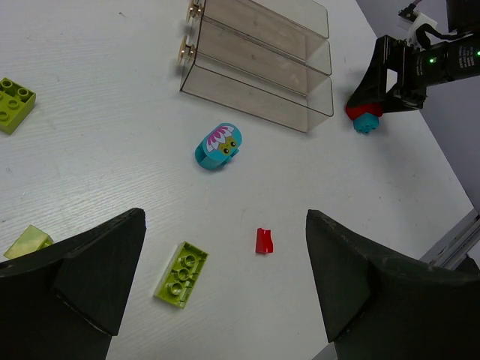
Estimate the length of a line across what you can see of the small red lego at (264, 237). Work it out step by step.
Actual span ≈ 3.2 cm
Opposite edges: (264, 229), (264, 253)
Span in pixels = 253 - 229 = 24 px
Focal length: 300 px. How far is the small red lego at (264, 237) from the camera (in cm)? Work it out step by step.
Depth = focal length × actual span / span in pixels = 300 × 3.2 / 24 = 40.0 cm
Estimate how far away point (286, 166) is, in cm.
45.4
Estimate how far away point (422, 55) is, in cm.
45.0
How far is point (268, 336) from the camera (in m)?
0.358
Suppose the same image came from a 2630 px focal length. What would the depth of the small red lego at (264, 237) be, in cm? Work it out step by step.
Depth = focal length × actual span / span in pixels = 2630 × 3.2 / 24 = 350.7 cm
